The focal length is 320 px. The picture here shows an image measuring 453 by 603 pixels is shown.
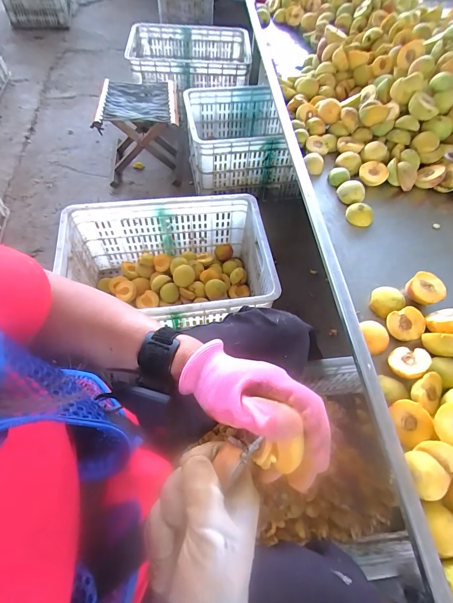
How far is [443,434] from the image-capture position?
17.56 inches

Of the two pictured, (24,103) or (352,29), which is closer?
(352,29)

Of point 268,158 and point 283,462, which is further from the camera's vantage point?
point 268,158

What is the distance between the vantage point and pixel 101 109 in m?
1.197

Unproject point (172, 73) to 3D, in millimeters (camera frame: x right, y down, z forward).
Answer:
(-232, -989, 1391)

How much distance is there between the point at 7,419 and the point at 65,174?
56.52 inches

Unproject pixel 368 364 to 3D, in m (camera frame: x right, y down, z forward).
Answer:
(0.218, 0.096, 0.491)

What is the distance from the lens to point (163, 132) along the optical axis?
134.3cm

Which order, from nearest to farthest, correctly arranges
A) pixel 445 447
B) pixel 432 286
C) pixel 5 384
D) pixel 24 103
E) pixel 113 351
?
pixel 5 384
pixel 113 351
pixel 445 447
pixel 432 286
pixel 24 103

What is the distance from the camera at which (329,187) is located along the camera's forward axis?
78.9 cm

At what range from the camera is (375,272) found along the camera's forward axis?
0.653 metres

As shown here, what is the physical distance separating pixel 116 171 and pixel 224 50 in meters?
0.851

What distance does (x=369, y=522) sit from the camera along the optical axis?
75.9 centimetres

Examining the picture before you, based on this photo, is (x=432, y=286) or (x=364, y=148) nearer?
(x=432, y=286)

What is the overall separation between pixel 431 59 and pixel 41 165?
144.6cm

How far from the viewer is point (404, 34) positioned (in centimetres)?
96.8

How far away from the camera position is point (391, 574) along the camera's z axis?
50.3cm

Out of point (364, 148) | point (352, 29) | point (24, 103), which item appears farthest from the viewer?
point (24, 103)

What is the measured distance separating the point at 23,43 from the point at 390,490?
117.75 inches

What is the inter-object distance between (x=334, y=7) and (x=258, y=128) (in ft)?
1.498

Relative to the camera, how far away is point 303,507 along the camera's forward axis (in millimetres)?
714

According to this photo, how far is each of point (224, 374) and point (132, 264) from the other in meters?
0.893

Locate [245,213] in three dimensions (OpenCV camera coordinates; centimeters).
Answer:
(5.7, -26.7, 96.8)
